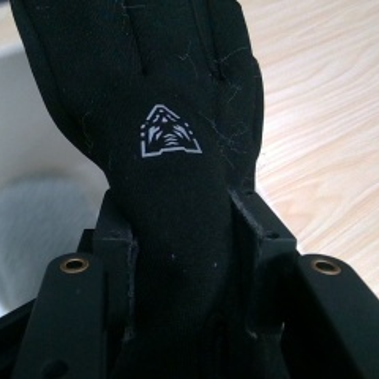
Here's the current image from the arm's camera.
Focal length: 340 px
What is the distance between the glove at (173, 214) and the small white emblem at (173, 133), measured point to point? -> Around 2.1 centimeters
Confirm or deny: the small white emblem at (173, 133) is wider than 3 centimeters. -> Nope
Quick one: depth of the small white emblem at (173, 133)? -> Around 8.9 centimeters
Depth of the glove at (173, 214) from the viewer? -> Around 8.3 centimeters
